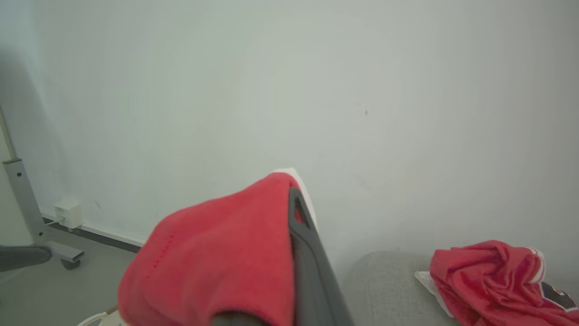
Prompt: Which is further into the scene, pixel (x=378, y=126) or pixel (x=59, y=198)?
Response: pixel (x=59, y=198)

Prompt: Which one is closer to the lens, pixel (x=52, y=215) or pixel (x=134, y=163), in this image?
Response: pixel (x=134, y=163)

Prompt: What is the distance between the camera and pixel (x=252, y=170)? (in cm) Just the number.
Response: 60.6

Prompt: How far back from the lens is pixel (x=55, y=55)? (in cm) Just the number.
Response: 63.4

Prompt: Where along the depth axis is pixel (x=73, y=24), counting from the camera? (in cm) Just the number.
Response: 58.3

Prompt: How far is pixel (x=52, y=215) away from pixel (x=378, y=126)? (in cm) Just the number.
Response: 129.5

